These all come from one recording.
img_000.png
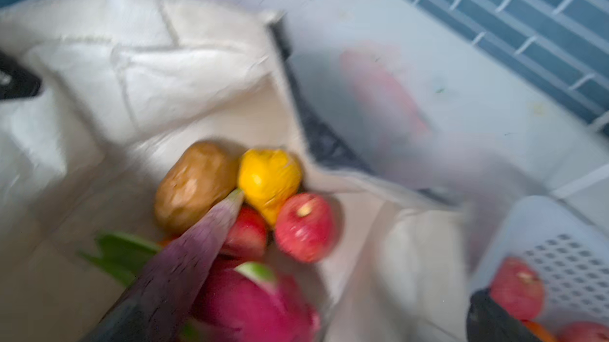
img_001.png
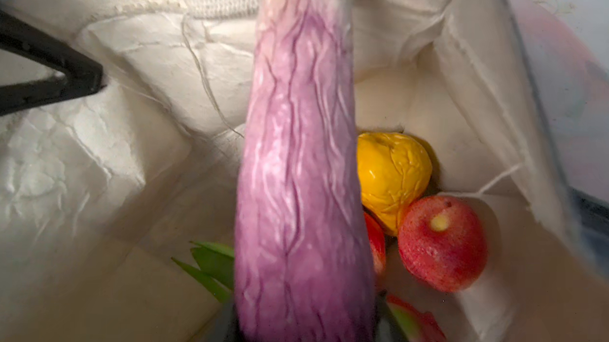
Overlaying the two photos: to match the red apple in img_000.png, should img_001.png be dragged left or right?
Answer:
left
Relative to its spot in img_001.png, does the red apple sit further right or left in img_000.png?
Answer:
left
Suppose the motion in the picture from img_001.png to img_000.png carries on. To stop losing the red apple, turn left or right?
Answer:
left
